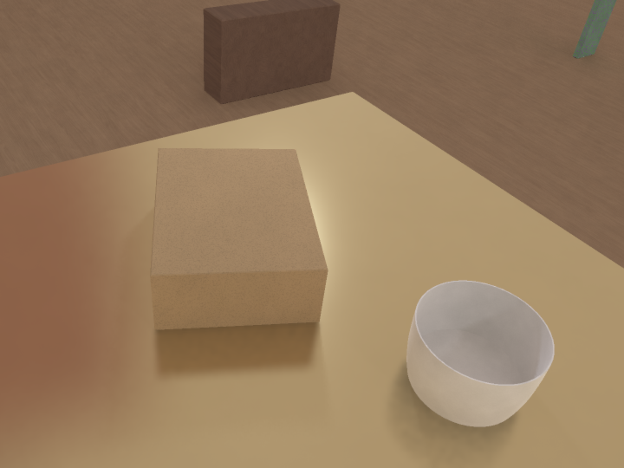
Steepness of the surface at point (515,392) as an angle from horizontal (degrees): 89
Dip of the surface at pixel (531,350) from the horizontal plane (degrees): 85
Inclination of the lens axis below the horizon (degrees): 39
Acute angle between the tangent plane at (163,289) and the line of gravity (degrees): 0
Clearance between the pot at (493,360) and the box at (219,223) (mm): 76
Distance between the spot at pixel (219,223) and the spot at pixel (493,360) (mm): 261
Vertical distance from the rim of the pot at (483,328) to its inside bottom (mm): 54
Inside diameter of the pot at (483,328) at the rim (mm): 104
